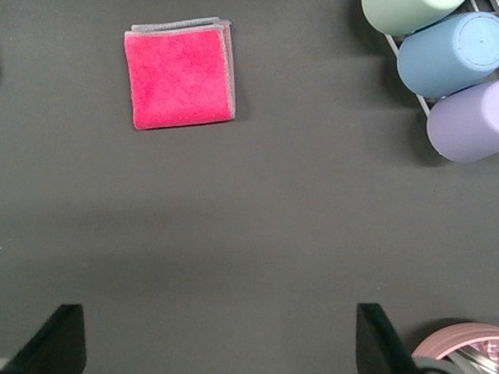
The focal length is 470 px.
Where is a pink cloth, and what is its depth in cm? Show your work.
Location: (181, 61)
Edges: (176, 22), (186, 125)
Size in pixels = √((186 − 176)² + (125 − 22)²) = 103 px
Real size ≈ 12.0 cm
Depth = focal length × real size ÷ size in pixels = 470 × 12.0 ÷ 103 = 54.8 cm
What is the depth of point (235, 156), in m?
0.573
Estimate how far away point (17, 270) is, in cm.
60.2
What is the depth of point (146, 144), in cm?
57.2
